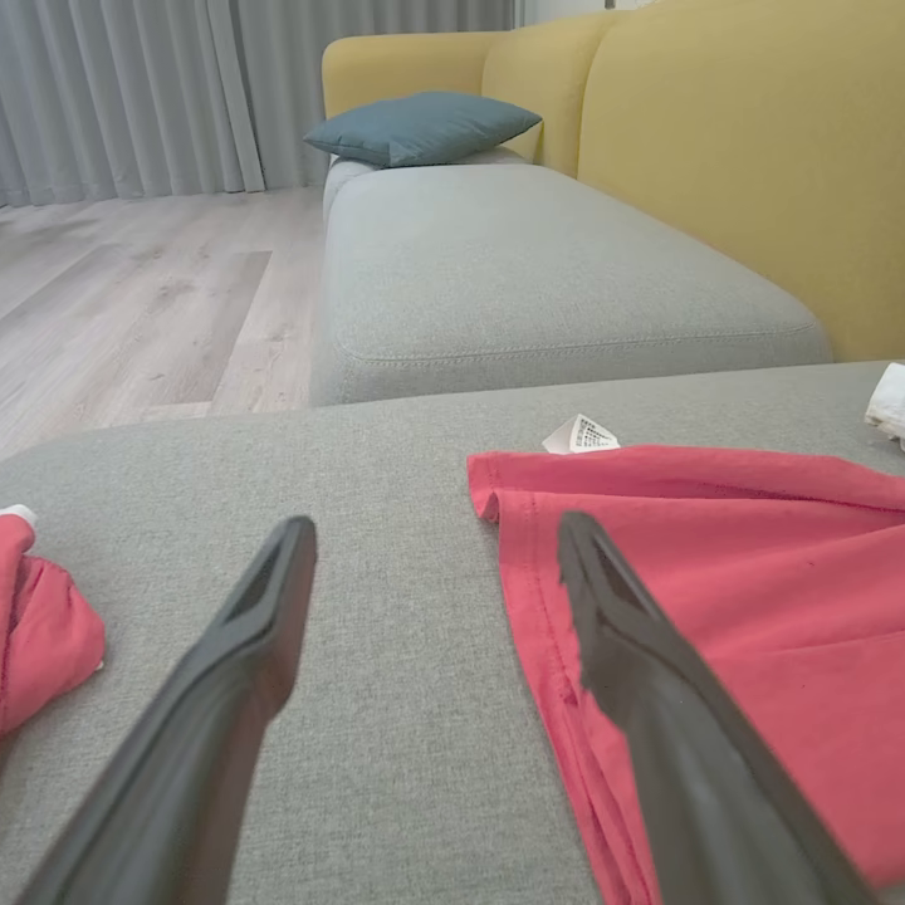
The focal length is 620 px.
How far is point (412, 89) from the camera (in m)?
2.481
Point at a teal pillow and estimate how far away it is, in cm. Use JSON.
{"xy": [419, 130], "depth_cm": 152.0}
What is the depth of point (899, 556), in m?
0.257
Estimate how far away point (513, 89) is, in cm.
198.4
